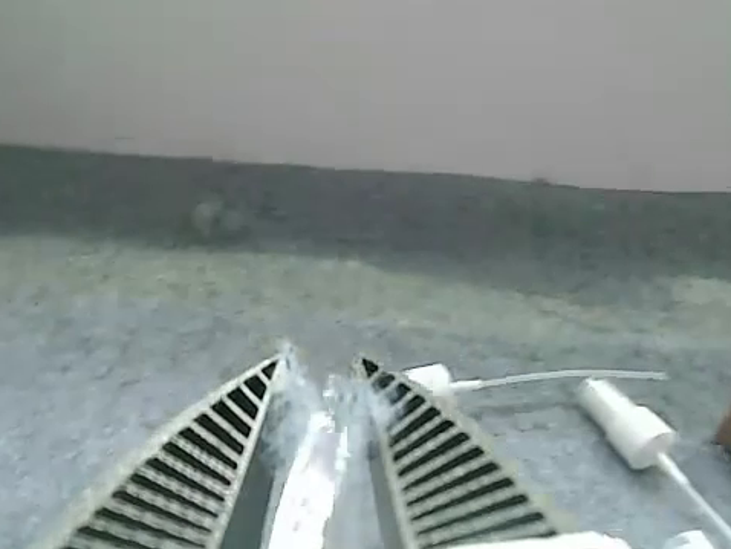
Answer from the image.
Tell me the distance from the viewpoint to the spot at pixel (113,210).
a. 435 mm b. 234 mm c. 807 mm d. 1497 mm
a. 435 mm
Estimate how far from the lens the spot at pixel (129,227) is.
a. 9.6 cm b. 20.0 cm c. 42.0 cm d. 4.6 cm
c. 42.0 cm
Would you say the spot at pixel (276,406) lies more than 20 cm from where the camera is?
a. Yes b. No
b. No
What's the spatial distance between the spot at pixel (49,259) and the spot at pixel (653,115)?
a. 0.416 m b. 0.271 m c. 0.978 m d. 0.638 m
a. 0.416 m
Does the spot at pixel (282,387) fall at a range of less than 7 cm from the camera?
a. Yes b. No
b. No
